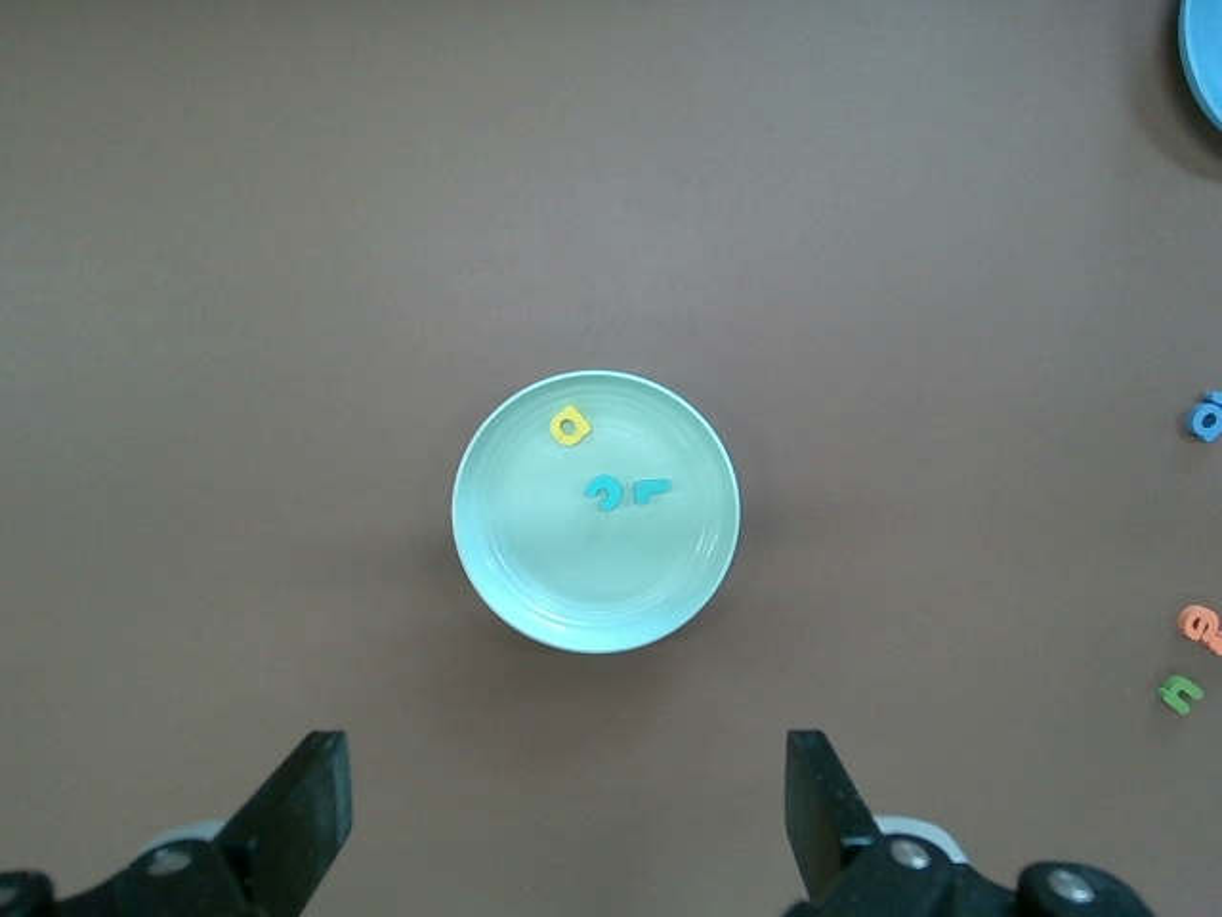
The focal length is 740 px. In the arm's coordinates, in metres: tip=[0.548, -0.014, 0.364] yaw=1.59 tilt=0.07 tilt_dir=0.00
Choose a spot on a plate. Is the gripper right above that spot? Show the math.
Plate: pixel (596, 488)
Spot straight below the gripper: (603, 476)
Gap right in the picture ~ -0.005 m
Gap up in the picture ~ -0.008 m
Picture right, in the arm's axes = (cos(yaw), sin(yaw)) = (cos(1.59), sin(1.59)) = (-0.019, 1.000)
Picture up, in the arm's axes = (-sin(yaw), cos(yaw)) = (-1.000, -0.019)
Move = gap right * picture right + gap up * picture up = -0.005 * (-0.019, 1.000) + (-0.008) * (-1.000, -0.019) = (0.008, -0.005) m
New position = tip + move = (0.548, -0.014) + (0.008, -0.005) = (0.556, -0.019) m
Length of the move = sqrt(0.008**2 + (-0.005)**2) = 0.009 m
Lined up (within 0.02 m)? 0.009 < 0.02, so yes
